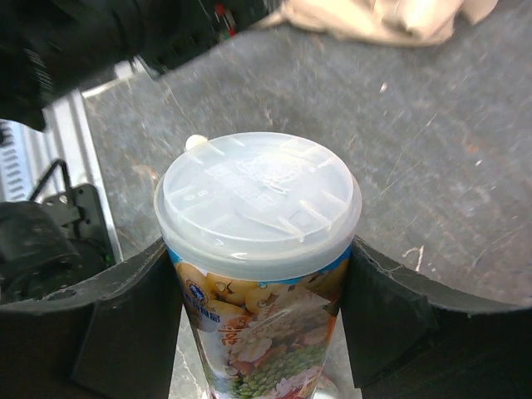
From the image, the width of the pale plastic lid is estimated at 63 mm.
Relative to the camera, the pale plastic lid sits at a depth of 96 mm.
